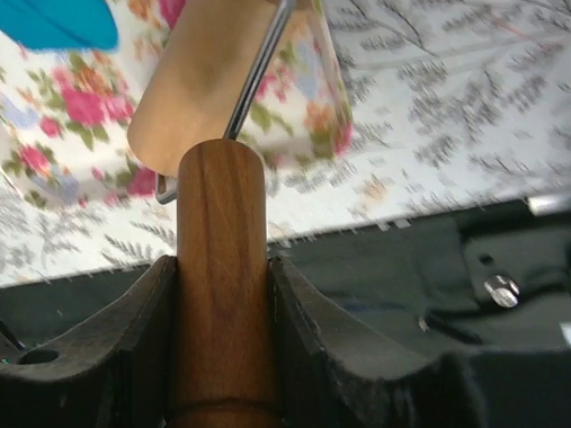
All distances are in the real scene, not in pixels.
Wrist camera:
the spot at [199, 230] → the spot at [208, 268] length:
0.5 inches
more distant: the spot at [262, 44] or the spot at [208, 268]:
The spot at [262, 44]
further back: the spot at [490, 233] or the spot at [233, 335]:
The spot at [490, 233]
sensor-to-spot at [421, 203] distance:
9.9 inches
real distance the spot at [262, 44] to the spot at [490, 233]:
5.9 inches
